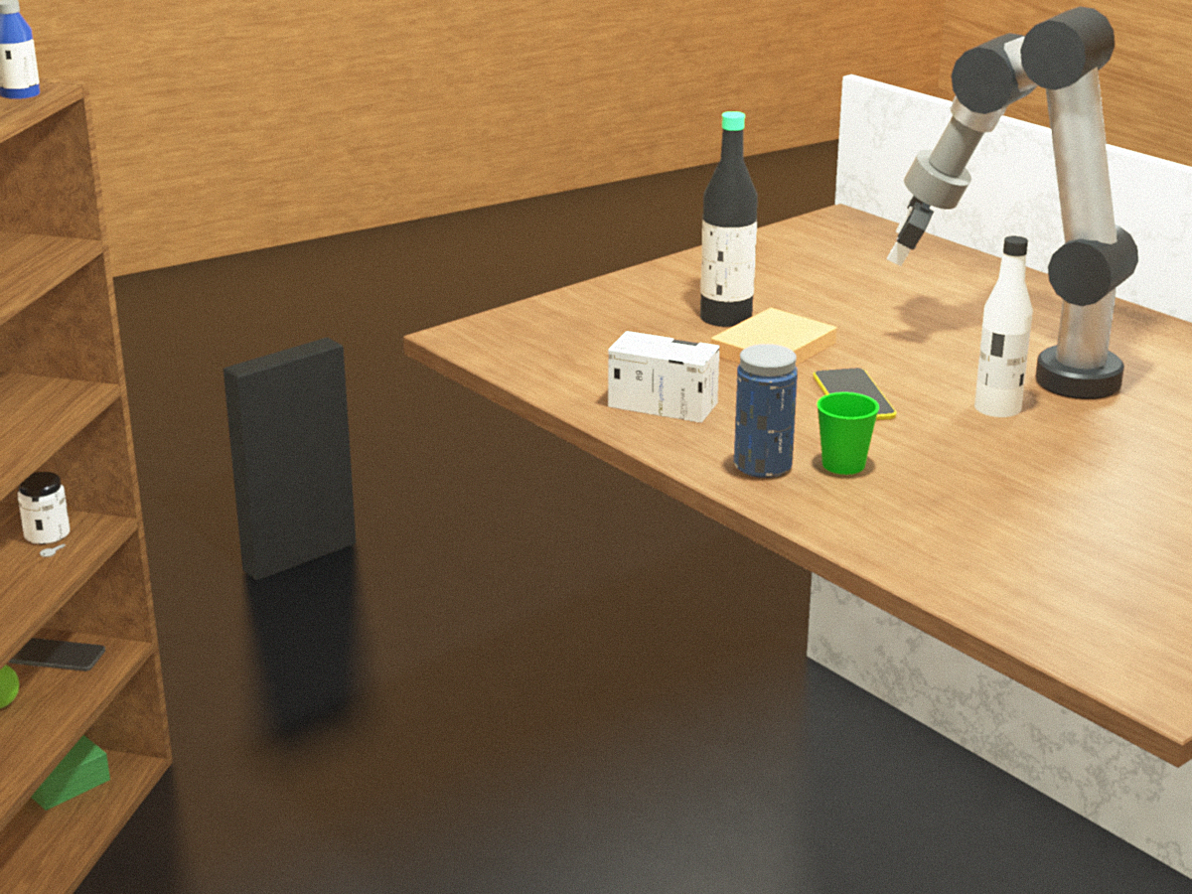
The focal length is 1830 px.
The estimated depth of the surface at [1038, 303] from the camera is 8.9 feet.
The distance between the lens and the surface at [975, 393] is 7.8 feet.
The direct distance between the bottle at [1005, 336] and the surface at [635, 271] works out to 2.3 feet.
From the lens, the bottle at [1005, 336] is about 7.6 feet away.
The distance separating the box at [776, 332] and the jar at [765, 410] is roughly 1.3 feet.
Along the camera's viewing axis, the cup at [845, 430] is 7.1 feet out.
